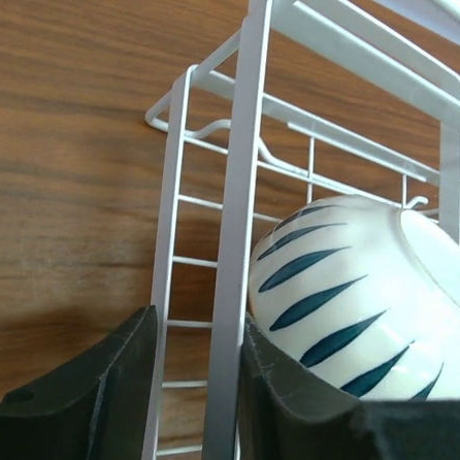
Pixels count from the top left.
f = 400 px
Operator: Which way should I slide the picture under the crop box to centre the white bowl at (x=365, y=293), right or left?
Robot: left
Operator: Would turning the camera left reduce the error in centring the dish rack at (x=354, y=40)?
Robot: no
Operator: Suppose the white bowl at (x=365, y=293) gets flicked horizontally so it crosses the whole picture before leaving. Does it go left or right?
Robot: left
